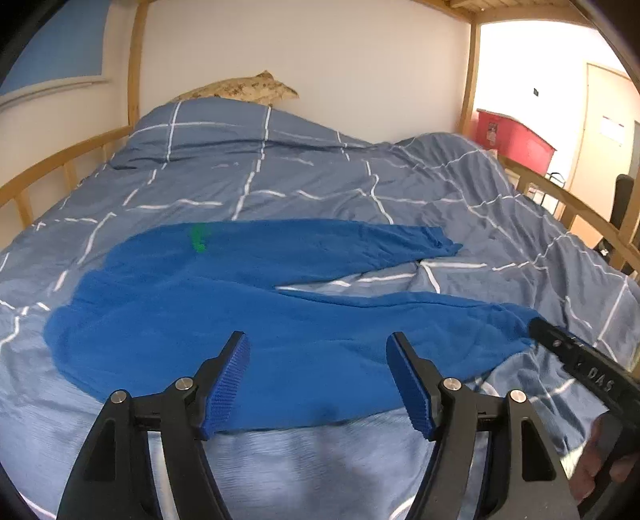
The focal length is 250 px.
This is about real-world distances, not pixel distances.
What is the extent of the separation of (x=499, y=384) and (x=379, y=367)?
13.3 cm

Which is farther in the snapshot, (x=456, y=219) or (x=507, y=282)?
(x=456, y=219)

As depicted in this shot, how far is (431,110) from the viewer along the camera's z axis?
104.5cm

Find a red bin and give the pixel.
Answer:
(516,136)

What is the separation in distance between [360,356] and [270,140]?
0.795 m

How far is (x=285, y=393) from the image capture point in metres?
0.182

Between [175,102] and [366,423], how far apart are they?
101.0cm

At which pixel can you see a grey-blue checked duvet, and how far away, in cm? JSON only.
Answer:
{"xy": [280, 180], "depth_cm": 52.4}

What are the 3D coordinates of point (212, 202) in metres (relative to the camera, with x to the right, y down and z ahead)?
(-0.216, -0.143, 0.459)

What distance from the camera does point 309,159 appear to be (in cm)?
73.0

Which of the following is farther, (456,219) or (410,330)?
(456,219)

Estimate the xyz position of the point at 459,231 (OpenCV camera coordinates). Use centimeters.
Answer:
(31.7, -9.1, 47.7)

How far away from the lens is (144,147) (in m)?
0.619

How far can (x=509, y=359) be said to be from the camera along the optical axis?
0.193m

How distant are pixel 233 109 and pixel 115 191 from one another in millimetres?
479

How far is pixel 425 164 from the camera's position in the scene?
0.862 metres

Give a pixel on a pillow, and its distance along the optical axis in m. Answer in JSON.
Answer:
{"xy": [244, 88], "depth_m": 0.704}

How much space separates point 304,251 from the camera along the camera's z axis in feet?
1.214

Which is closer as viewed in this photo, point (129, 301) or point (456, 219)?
point (129, 301)

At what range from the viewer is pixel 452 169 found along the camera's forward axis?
2.652ft
